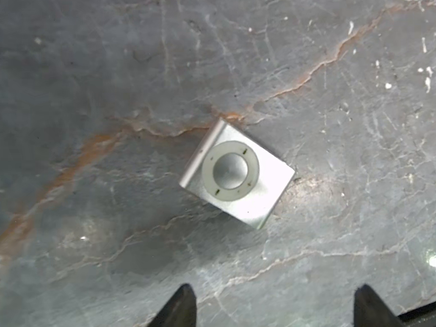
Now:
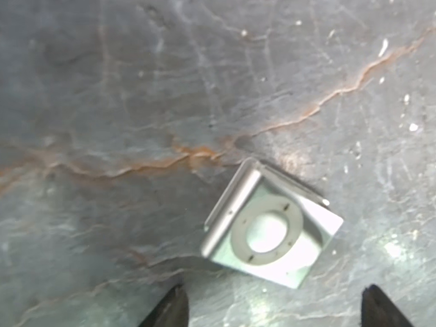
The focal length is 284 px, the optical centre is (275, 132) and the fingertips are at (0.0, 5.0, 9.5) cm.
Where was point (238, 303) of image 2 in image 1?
[272, 239]
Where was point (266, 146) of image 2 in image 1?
[276, 108]
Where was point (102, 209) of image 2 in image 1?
[170, 161]
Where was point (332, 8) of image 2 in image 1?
[307, 5]
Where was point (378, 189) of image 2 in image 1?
[369, 138]
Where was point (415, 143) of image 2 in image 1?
[392, 98]
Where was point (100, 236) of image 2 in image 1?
[170, 180]
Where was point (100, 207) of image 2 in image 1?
[168, 159]
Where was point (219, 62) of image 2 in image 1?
[236, 51]
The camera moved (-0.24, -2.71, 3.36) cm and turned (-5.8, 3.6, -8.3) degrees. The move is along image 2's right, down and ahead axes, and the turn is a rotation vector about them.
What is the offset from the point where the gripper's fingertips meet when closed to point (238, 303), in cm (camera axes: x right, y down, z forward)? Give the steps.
In image 1: (272, 239)
Lens distortion: small
With the camera's turn undone = (272, 239) rotated by (5.8, -3.6, 8.3) degrees = (242, 205)
Shift in y = 205 - 303 = -98 px
Pixels from centre = 205 - 132 = 73 px
Depth = (focal length * move down - pixels from centre * move ahead) / shift = (284 * (-2.71) - 73 * 3.36) / (-98) = (-769.64 - 245.28) / (-98) = -1014.92 / (-98) = 10.4 cm
Right of the camera: about -1.4 cm
Down from the camera: about 5.8 cm
From the fingertips = (right, down, depth) - fingertips = (-1.4, 5.8, 10.4) - (0.0, 5.0, 9.5) = (-1.4, 0.8, 0.9) cm
If I closed now, would that point be between the fingertips? maybe
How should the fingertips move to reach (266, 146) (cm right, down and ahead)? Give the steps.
In image 1: (276, 108)
Lens distortion: small
With the camera's turn undone = (276, 108) rotated by (5.8, -3.6, 8.3) degrees = (264, 78)
Shift in y = 78 - 146 = -68 px
Pixels from centre = 78 - 132 = -54 px
Depth = (focal length * move down - pixels from centre * move ahead) / shift = (284 * (-2.71) - (-54) * 3.36) / (-68) = (-769.64 - (-181.44)) / (-68) = -588.2 / (-68) = 8.7 cm
Right of the camera = (x - centre x) * depth / focal length = (266 - 275) * 8.7 / 284 = -0.3 cm
Down from the camera = (y - centre y) * depth / focal length = (146 - 132) * 8.7 / 284 = 0.4 cm
From the fingertips = (right, down, depth) - fingertips = (-0.3, 0.4, 8.7) - (0.0, 5.0, 9.5) = (-0.3, -4.6, -0.8) cm
If I closed now, would that point be between the fingertips? no
